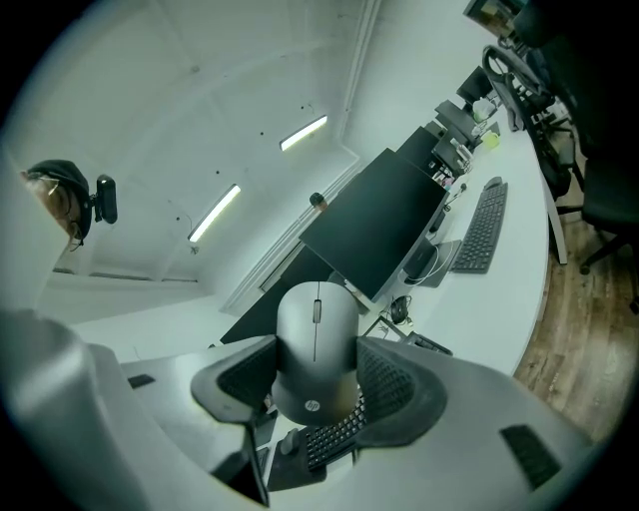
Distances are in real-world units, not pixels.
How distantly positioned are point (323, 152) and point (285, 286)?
3918 millimetres

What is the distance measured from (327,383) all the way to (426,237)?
832 mm

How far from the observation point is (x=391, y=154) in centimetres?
51.4

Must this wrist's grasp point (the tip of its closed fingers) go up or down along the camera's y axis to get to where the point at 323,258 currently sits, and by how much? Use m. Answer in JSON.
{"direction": "up", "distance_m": 0.053}

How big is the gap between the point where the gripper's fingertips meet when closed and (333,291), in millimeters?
34

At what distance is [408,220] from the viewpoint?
463 mm

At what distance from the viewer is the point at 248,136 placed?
2060 mm

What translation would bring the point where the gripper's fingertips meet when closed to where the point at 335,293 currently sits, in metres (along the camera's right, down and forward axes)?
(0.019, -0.027, 0.001)

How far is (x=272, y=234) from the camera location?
321.6cm

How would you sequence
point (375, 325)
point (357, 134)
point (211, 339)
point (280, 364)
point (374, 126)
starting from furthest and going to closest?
1. point (357, 134)
2. point (374, 126)
3. point (211, 339)
4. point (375, 325)
5. point (280, 364)

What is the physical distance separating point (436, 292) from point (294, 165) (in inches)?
154.57

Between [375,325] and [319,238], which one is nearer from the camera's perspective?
[319,238]

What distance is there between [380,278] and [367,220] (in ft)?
0.643

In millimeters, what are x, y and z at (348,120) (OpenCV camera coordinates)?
(724, -3348, 2830)

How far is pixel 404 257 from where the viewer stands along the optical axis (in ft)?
1.456

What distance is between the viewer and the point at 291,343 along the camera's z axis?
0.322 ft

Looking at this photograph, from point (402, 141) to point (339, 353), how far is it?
12.680ft

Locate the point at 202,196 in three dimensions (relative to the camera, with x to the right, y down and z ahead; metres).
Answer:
(-2.060, -1.114, 2.154)

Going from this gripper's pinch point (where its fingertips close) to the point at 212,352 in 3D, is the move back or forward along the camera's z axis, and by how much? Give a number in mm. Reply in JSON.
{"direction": "back", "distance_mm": 45}

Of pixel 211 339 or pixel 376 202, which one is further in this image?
pixel 211 339

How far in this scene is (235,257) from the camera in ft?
10.392

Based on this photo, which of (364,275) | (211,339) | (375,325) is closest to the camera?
(364,275)

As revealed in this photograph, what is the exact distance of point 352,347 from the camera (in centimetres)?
10.0

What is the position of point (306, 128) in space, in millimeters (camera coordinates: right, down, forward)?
(-234, -2382, 2226)

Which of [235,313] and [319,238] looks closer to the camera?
[319,238]

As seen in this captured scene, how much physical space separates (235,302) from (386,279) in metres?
3.559

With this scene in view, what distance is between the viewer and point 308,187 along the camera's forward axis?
11.004 ft
